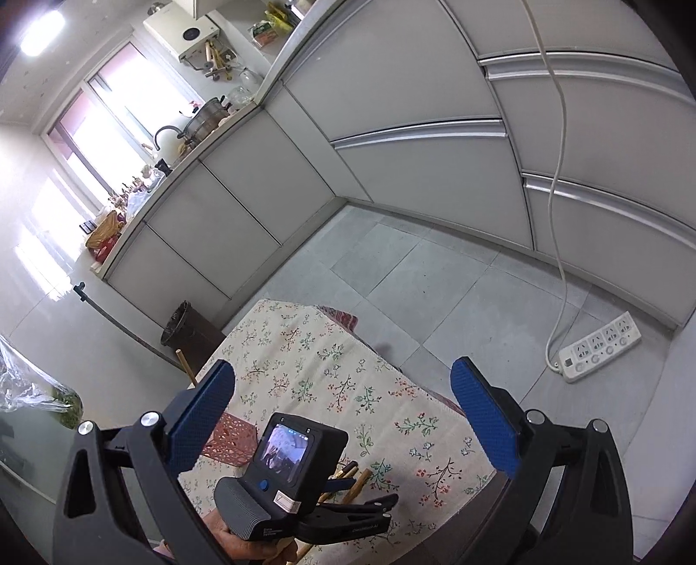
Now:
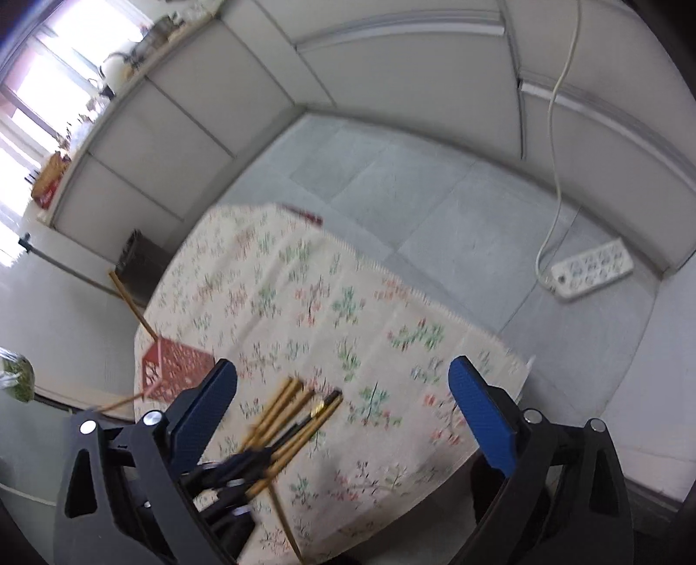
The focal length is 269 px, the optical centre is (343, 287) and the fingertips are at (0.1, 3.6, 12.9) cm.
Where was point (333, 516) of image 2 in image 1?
[338, 556]
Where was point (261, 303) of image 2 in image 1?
[300, 391]
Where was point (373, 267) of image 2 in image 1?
[389, 369]
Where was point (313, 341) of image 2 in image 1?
[339, 424]
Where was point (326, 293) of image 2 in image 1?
[352, 388]
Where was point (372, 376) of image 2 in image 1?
[381, 453]
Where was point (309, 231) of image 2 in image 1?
[343, 336]
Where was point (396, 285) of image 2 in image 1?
[406, 385]
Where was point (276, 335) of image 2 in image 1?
[311, 417]
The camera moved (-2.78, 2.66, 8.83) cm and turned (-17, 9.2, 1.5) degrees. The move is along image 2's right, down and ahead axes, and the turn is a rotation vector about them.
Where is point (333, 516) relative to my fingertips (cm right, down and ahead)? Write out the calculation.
Same point in image 1: (338, 556)
Lens distortion: too large to triangulate
Depth ≈ 20.3 cm
Right of the camera ≈ -1.0 cm
Down from the camera ≈ 23.8 cm
From the fingertips = (right, down, depth) - fingertips = (-1.0, 23.8, 20.3) - (0.1, 3.6, 12.9) = (-1.1, 20.2, 7.4) cm
Would closing now pinch that exact spot? no
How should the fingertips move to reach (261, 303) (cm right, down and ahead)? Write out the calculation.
Same point in image 1: (300, 391)
Lens distortion: small
Without the rotation = (300, 391) rotated by (17, -9.2, -1.5) degrees = (260, 310)
Disparity in y = 310 - 303 = 7 px, too small to triangulate
Depth ≈ 36.4 cm
Right of the camera ≈ -11.5 cm
Down from the camera ≈ 2.2 cm
From the fingertips = (right, down, depth) - fingertips = (-11.5, 2.2, 36.4) - (0.1, 3.6, 12.9) = (-11.6, -1.4, 23.5) cm
Would closing now pinch that exact spot? no
